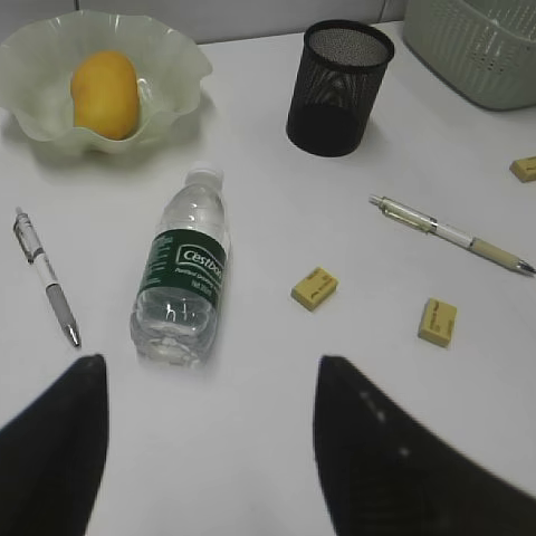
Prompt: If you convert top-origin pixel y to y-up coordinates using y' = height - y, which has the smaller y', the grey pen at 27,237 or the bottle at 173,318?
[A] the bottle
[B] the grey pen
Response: A

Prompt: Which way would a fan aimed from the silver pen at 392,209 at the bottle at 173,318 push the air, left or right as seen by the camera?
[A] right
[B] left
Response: B

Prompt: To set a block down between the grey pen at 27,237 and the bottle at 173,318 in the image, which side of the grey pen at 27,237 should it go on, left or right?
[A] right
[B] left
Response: A

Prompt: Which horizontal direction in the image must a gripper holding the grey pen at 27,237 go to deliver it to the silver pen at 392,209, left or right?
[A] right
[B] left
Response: A

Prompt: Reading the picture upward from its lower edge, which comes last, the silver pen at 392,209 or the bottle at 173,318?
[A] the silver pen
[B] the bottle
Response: A

